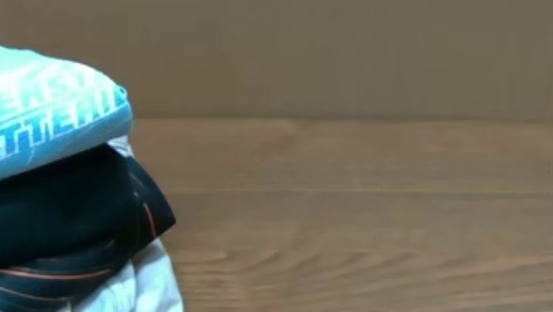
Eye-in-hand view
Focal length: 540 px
Under 900 millimetres from the camera, point (387, 180)? Write 1 for yes and 0 for no. Answer: 1
I want the one farther from the camera, point (306, 286) or point (175, 105). Answer: point (175, 105)
Say the depth of point (532, 72). In mm, please. Just the number. Answer: 567
